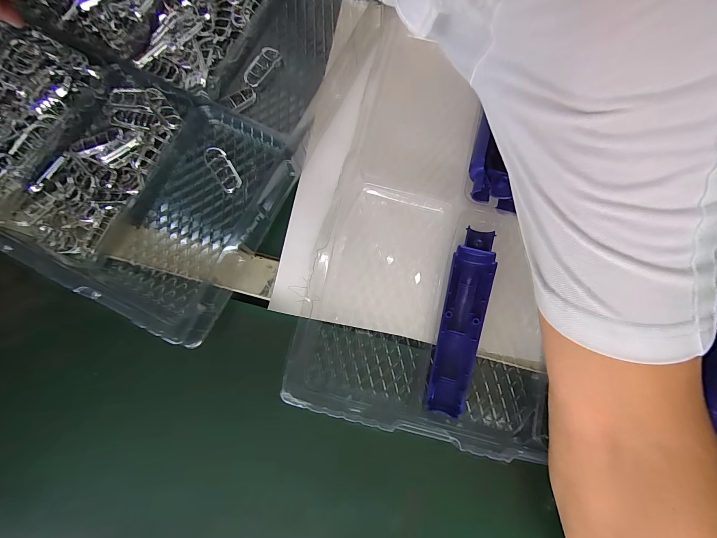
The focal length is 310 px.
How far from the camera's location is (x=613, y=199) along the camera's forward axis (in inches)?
6.21

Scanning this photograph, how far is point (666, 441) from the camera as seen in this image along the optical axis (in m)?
0.173

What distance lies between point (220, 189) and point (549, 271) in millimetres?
299

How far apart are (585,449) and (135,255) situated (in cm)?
39.8

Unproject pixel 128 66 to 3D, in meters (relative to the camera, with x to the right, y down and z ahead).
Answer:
(-0.239, -0.210, 0.324)

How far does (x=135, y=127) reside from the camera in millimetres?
315

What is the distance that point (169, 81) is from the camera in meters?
0.321

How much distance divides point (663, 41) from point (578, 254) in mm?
98

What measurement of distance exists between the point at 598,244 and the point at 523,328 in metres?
0.199

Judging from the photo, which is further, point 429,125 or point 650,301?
point 429,125

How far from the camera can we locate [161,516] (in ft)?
1.902

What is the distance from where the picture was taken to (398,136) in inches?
13.14

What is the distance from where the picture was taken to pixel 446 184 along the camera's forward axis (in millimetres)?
320

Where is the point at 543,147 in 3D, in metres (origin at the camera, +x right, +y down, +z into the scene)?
(0.109, -0.072, 0.184)

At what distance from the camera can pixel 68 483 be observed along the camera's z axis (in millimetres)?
486

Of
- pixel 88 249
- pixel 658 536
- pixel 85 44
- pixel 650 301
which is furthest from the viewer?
pixel 85 44

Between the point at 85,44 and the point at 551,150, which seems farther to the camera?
the point at 85,44

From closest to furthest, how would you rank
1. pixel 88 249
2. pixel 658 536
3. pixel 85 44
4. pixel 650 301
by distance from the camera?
pixel 650 301 → pixel 658 536 → pixel 88 249 → pixel 85 44

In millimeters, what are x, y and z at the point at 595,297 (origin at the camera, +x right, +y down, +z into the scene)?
(131, 16, 172)

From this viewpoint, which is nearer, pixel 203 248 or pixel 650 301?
pixel 650 301

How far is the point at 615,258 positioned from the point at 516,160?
9.1 cm

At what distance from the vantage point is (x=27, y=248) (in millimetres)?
282

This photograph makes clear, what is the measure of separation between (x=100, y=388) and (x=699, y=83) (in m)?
0.774
